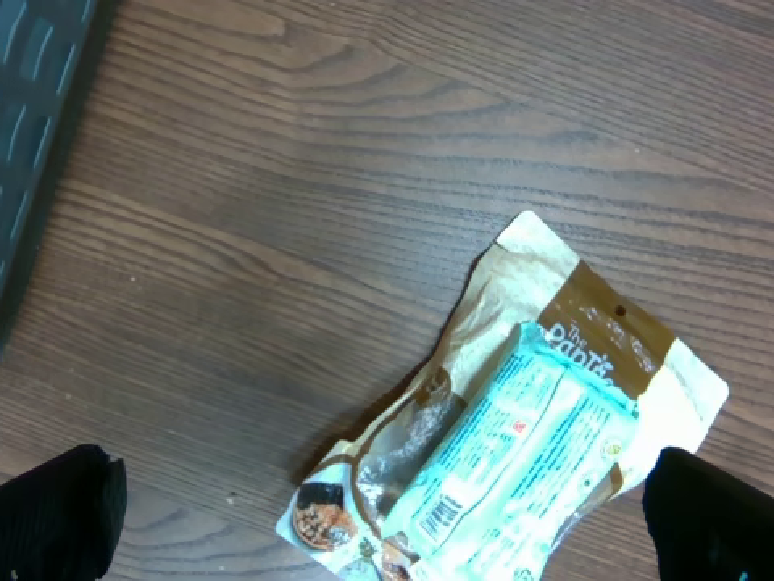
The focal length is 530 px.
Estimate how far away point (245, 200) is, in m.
0.295
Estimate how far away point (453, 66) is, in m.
0.292
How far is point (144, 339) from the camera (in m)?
0.299
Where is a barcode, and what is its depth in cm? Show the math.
Location: (441, 517)
Endpoints: (428, 535), (453, 501)
Size in the image = √((453 - 428)² + (535 - 501)²) = 42 px
True size ≈ 2.2 cm
Depth = focal length · true size / size in the image = 530 · 2.2 / 42 = 27.8 cm
